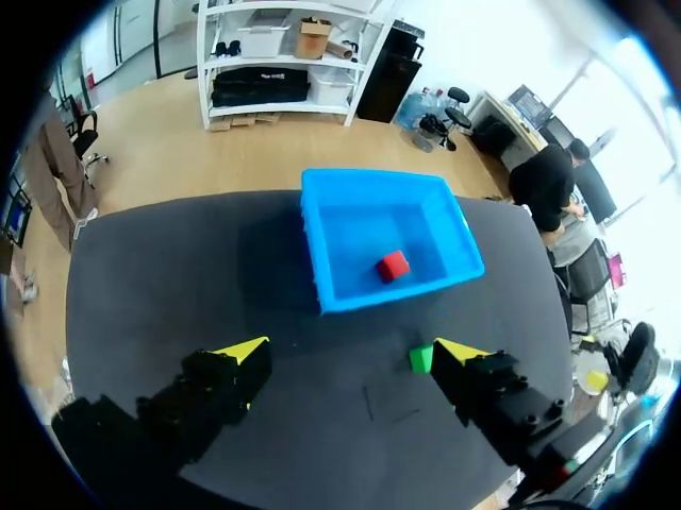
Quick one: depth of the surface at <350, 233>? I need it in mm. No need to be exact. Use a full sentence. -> The camera's distance to the surface at <350, 233> comes out to 310 mm.
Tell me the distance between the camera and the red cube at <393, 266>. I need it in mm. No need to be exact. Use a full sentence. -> The camera's distance to the red cube at <393, 266> comes out to 276 mm.
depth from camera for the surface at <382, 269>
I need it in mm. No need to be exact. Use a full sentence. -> The surface at <382, 269> appears at a camera distance of 287 mm.
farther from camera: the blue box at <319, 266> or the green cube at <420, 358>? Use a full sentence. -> Of the two, the blue box at <319, 266> and the green cube at <420, 358>, the farther is the green cube.
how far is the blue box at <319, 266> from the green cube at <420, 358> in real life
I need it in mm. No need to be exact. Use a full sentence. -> The direct distance between the green cube at <420, 358> and the blue box at <319, 266> works out to 170 mm.
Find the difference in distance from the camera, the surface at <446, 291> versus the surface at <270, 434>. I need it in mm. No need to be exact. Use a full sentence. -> The surface at <446, 291> is farther from the camera than the surface at <270, 434> by 142 mm.
